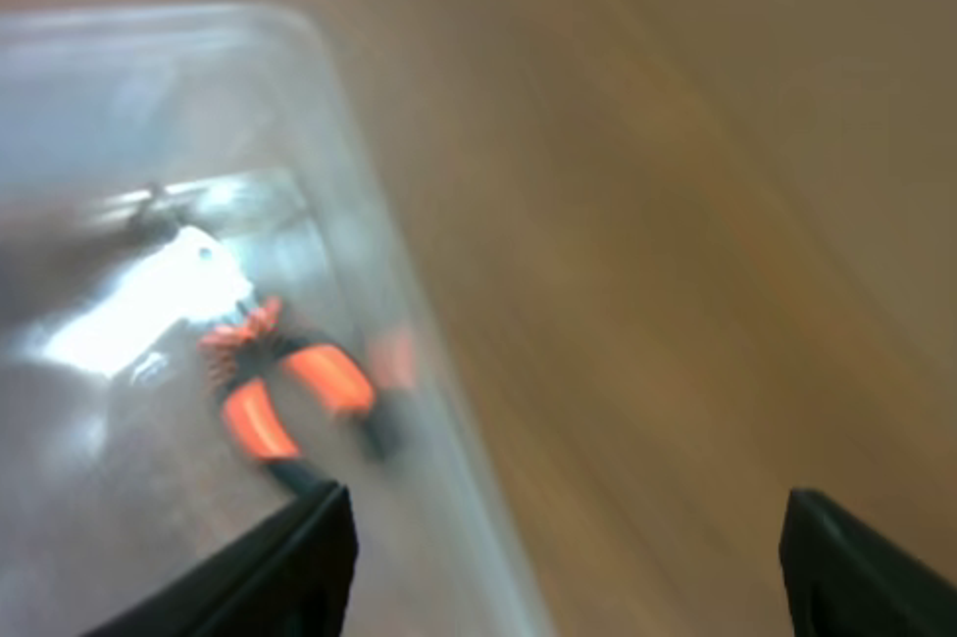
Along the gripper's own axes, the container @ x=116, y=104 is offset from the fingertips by 0.240 meters to the left, 0.018 meters up and 0.268 meters forward.
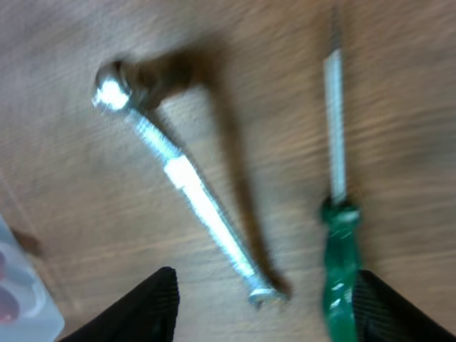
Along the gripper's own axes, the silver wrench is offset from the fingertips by 0.037 meters to the left, 0.057 meters up and 0.016 meters forward.
